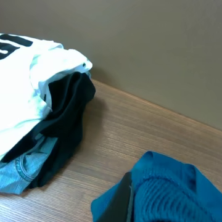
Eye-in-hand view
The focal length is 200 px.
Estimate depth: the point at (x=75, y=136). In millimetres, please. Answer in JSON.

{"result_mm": 431}

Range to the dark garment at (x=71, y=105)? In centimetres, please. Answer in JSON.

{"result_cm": 35.0}

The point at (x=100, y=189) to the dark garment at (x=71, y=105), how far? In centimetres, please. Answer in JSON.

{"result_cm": 17.2}

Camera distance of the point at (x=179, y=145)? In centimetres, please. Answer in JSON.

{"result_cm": 47.6}

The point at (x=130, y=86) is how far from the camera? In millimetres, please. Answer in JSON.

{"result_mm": 533}

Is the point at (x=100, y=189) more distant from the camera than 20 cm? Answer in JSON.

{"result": true}

